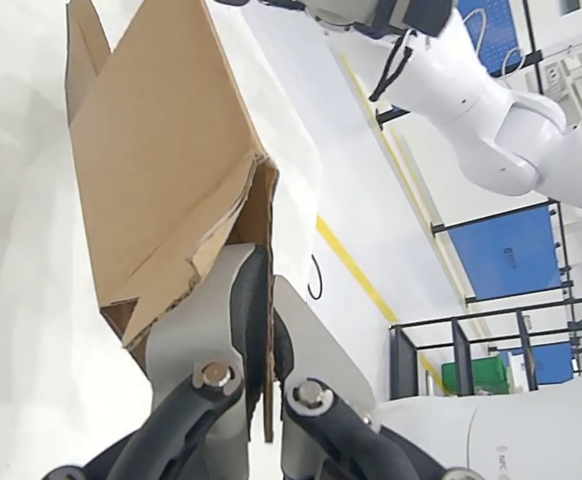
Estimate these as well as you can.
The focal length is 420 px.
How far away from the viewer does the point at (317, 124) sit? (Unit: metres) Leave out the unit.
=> 2.448
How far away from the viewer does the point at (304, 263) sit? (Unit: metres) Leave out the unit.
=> 0.593
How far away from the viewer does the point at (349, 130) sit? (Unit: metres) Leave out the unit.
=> 2.887
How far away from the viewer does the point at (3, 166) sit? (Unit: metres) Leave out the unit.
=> 0.245
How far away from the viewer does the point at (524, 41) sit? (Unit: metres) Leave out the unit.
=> 2.892
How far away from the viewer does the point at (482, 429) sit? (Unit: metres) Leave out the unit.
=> 0.482
